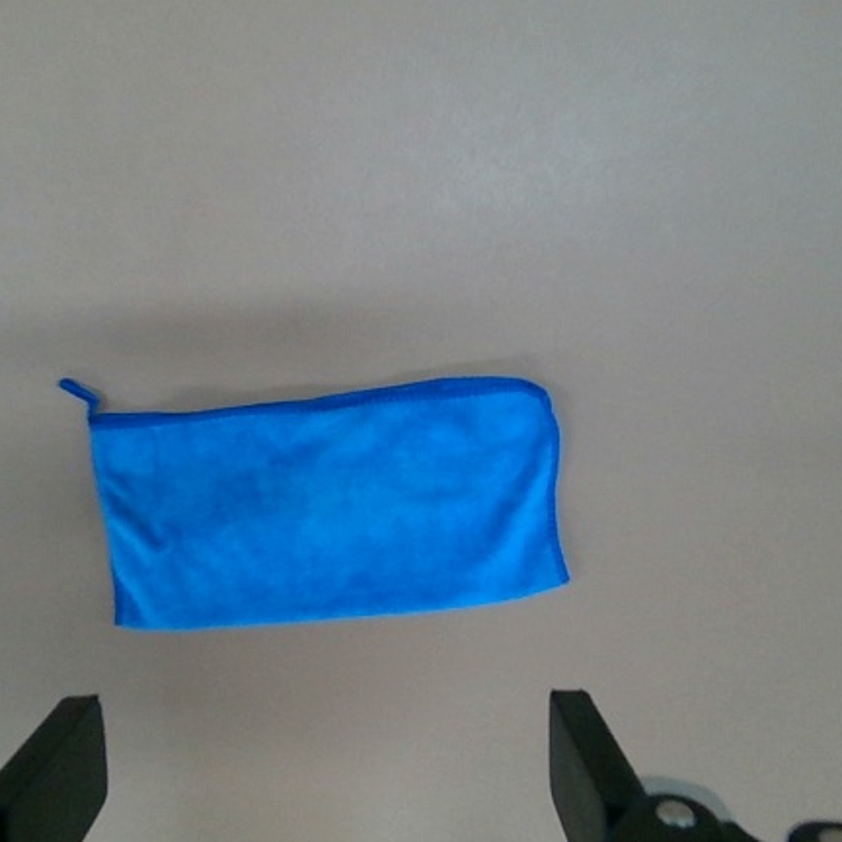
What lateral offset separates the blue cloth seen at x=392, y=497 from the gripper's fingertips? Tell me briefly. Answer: About 24 mm to the right.
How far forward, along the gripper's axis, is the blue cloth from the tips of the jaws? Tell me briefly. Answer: I'd say 320 mm.
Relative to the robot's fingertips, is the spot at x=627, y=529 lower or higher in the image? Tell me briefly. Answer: The spot at x=627, y=529 is higher in the image.
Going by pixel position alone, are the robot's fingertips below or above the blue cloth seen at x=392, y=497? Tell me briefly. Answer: In the picture, the robot's fingertips are below the blue cloth seen at x=392, y=497.
